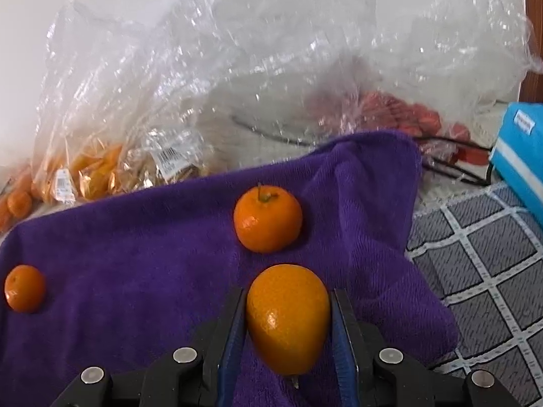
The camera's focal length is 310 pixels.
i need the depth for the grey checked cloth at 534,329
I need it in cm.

about 11.8cm

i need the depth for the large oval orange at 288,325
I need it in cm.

about 9.8cm

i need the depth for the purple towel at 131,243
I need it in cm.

about 22.6cm

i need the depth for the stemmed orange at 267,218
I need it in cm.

about 18.1cm

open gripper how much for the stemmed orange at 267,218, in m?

about 0.043m

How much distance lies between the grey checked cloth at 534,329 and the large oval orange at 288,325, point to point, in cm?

about 13.3cm

